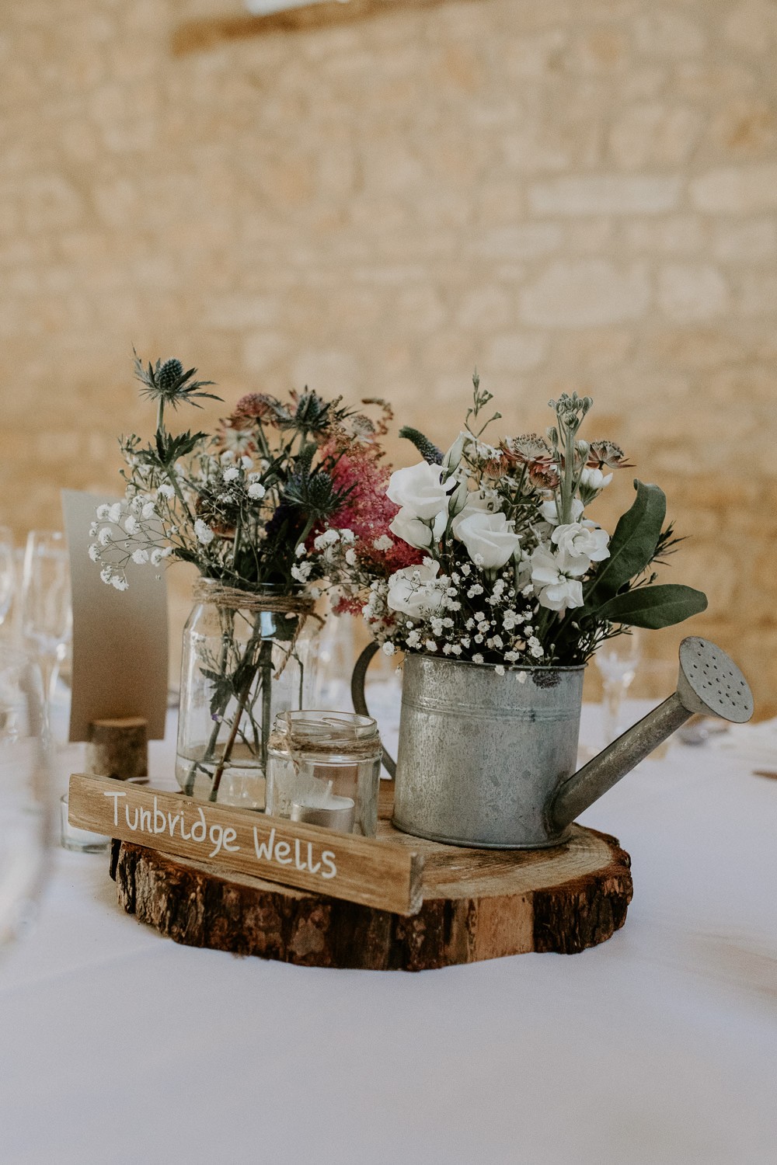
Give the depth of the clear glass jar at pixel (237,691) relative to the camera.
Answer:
approximately 107cm
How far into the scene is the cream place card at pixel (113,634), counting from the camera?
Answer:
approximately 119cm
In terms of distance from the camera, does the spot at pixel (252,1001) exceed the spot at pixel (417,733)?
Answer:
no
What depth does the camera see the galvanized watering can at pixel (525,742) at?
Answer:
approximately 99cm
